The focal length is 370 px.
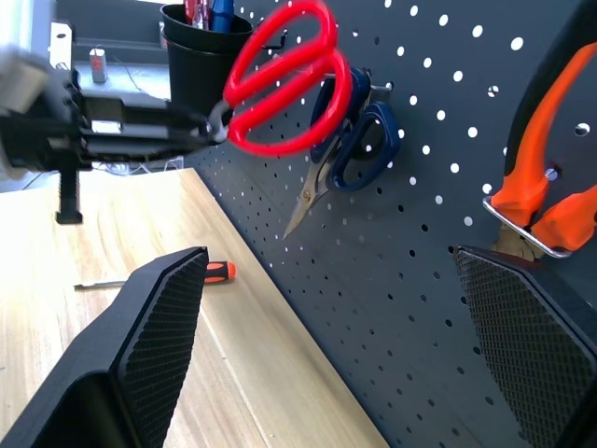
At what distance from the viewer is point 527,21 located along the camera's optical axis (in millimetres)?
168

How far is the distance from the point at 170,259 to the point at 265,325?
345 mm

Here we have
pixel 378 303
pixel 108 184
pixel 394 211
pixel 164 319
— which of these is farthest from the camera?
pixel 108 184

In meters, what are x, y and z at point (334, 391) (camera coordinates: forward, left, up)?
(0.368, -0.041, -0.168)

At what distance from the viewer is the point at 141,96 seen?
0.741ft

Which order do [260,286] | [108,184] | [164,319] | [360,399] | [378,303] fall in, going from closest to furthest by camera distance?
[164,319] < [378,303] < [360,399] < [260,286] < [108,184]

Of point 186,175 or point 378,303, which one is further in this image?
point 186,175

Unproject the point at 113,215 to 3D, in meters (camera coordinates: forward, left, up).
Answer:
(0.521, 0.257, 0.012)

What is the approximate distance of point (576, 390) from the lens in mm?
61

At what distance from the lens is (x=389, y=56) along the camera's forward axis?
0.790ft

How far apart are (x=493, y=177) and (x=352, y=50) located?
0.14 m

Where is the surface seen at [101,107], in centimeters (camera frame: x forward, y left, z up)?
(21.4, 11.3, 6.8)

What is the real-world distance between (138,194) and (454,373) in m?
0.50

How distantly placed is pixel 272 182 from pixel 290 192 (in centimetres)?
4.0

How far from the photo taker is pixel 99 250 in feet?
1.51

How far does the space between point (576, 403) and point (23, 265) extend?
512 millimetres

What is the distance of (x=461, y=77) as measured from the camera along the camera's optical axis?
0.660 ft

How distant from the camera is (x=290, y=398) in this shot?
35.3 centimetres

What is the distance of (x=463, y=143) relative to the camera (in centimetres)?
20.8

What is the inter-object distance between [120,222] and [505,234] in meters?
0.48

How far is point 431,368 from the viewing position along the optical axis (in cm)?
27.5

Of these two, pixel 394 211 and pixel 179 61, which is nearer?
pixel 394 211

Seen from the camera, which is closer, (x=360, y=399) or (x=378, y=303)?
(x=378, y=303)
